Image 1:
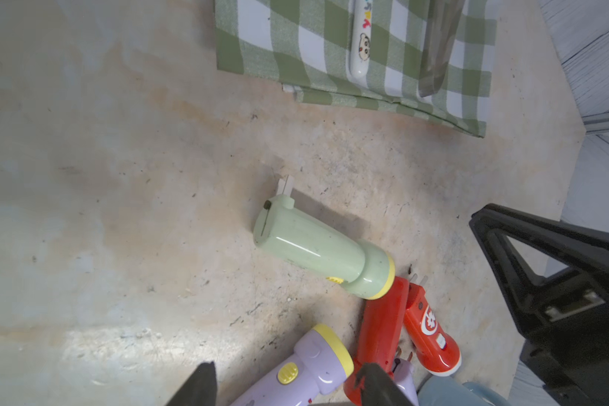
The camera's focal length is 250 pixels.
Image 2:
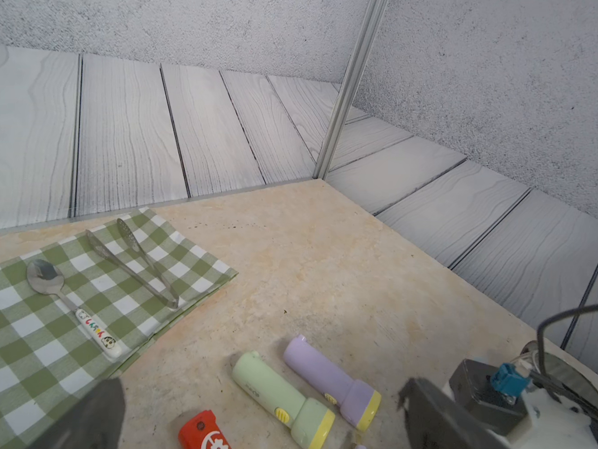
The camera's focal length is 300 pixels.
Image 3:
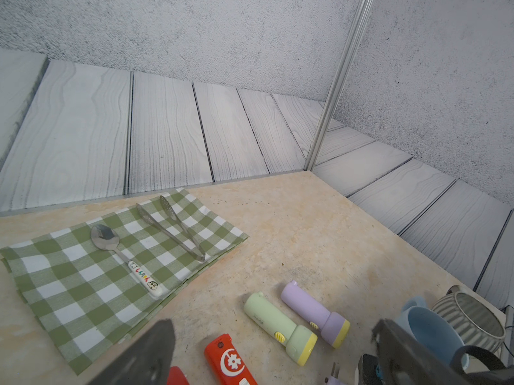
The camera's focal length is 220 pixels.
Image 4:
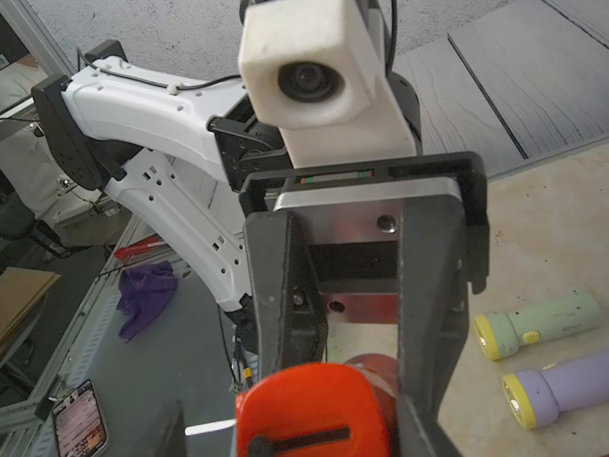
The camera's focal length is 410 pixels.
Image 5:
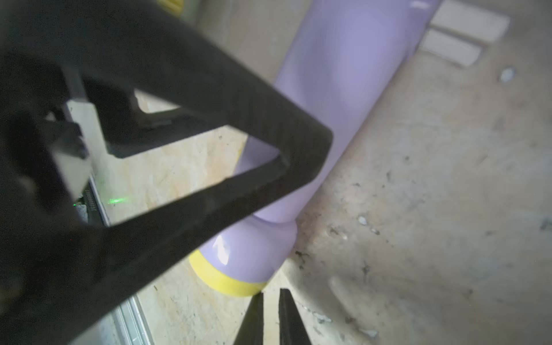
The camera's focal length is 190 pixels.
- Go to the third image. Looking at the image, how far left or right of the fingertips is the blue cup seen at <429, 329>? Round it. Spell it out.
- right twenty-seven centimetres
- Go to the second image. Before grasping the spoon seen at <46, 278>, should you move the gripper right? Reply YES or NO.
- NO
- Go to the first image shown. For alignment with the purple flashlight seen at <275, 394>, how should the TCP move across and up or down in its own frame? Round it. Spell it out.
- left zero centimetres / down ten centimetres
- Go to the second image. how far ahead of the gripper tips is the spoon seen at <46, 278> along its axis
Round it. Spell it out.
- twenty-five centimetres
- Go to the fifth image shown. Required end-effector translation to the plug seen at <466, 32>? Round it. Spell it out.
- right six centimetres / up ten centimetres / forward two centimetres
